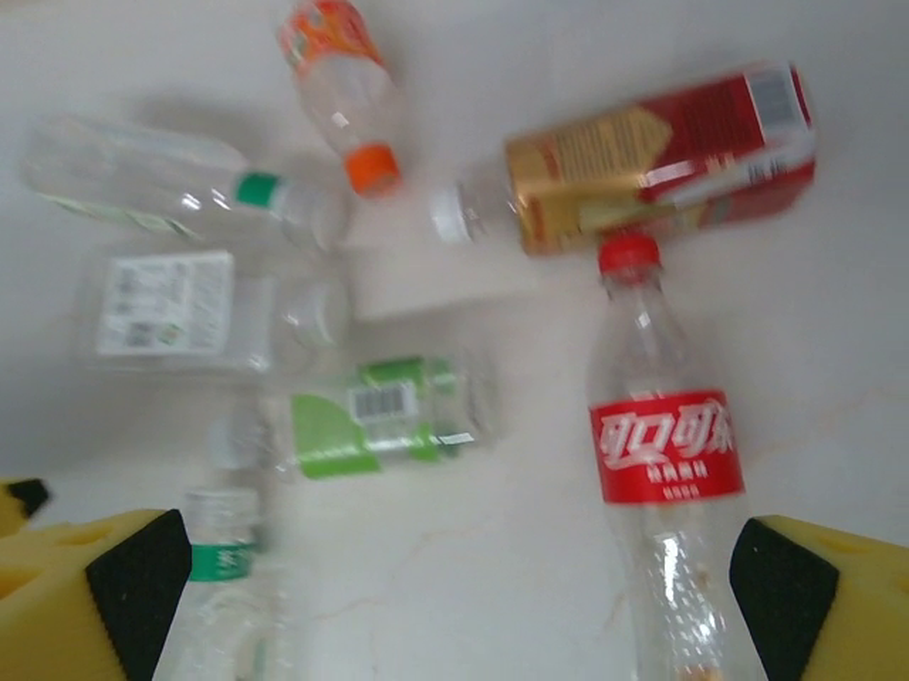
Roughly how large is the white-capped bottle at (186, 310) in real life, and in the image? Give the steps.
Actual size ≈ 16.7 cm
Edge pixels: (81, 301), (349, 324)
Apparent size = sqrt((349 - 81)^2 + (324 - 301)^2) = 269 px
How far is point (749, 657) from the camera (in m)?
0.263
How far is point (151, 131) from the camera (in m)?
0.353
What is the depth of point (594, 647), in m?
0.280
